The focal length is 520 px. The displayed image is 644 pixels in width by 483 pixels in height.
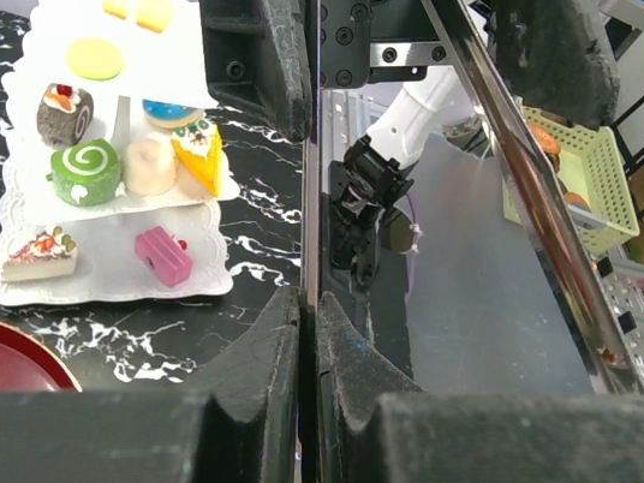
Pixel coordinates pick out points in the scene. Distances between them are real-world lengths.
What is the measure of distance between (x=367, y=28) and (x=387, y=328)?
1.712ft

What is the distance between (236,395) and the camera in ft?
0.244

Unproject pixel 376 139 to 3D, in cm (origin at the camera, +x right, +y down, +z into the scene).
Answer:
(6.6, -12.3, 63.3)

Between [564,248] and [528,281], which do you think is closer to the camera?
[564,248]

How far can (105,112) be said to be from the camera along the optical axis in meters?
0.532

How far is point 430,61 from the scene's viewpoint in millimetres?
204

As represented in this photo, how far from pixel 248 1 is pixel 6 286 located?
0.469 meters

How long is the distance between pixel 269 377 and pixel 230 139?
0.723 meters

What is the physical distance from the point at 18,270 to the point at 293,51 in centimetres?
50.3

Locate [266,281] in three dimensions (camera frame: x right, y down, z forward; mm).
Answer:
(-70, 50, 649)

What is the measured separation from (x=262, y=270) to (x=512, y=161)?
535mm

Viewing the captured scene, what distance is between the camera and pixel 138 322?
1.842 ft

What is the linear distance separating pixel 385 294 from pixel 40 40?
1.597 feet

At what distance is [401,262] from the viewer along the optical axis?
29.38 inches

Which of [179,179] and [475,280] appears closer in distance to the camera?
[179,179]

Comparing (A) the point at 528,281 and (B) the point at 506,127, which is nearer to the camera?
(B) the point at 506,127

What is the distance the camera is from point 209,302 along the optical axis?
605 millimetres

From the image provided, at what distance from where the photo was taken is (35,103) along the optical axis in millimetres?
485

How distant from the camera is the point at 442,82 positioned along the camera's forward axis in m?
0.554

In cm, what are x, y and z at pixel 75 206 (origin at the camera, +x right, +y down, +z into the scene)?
(-22.1, -3.2, 45.9)

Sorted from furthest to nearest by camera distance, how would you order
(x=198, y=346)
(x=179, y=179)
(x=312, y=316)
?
(x=198, y=346), (x=179, y=179), (x=312, y=316)

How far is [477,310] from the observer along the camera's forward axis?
743 millimetres

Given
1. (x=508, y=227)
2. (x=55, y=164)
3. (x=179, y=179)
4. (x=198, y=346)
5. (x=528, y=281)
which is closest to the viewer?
(x=55, y=164)
